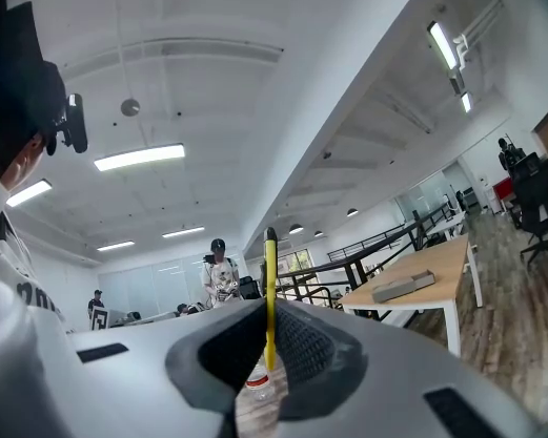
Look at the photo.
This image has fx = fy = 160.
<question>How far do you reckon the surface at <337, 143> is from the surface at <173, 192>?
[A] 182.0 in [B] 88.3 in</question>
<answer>[A] 182.0 in</answer>
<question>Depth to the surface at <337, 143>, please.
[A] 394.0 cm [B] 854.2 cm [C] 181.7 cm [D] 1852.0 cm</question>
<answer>[A] 394.0 cm</answer>
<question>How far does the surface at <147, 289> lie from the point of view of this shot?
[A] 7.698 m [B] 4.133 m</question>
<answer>[B] 4.133 m</answer>
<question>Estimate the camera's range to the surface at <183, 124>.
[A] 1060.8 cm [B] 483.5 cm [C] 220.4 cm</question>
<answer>[C] 220.4 cm</answer>
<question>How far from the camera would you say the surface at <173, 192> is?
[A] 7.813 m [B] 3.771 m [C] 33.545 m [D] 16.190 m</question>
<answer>[B] 3.771 m</answer>
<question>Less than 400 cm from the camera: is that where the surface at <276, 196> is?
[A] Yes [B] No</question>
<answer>[A] Yes</answer>
